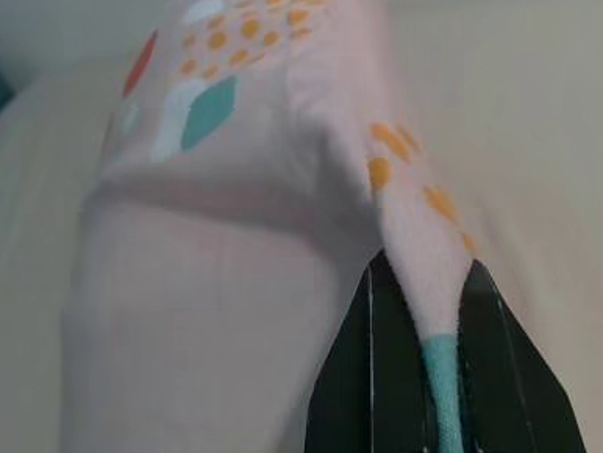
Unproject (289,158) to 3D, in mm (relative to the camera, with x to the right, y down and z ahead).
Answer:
(-2, -14, 130)

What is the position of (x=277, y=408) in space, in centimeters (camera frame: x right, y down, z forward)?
(-0.4, 3.1, 11.4)

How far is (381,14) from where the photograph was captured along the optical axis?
21.3 centimetres

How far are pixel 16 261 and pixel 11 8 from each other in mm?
434

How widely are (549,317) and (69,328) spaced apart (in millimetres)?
387

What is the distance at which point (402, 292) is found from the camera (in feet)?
0.28

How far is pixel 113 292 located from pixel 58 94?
814mm

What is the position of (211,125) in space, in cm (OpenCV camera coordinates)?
(-2.1, -2.4, 15.4)

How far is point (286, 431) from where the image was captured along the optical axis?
0.363ft

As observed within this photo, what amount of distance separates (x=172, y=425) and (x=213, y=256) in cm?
3.5

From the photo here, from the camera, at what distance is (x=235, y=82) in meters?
0.16

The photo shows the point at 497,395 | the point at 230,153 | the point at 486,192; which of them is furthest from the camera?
the point at 486,192

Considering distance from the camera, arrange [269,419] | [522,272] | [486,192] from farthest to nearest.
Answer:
1. [486,192]
2. [522,272]
3. [269,419]

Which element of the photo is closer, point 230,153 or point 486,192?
point 230,153

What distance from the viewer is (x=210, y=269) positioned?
139mm

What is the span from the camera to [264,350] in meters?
0.12

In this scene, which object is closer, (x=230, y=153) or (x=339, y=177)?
(x=339, y=177)

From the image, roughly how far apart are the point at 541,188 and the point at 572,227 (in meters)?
0.05

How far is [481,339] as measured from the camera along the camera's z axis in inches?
3.07

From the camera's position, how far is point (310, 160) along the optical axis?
12.5cm

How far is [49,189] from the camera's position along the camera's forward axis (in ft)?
2.47

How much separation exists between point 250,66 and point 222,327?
0.234 ft

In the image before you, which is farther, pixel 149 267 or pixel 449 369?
pixel 149 267
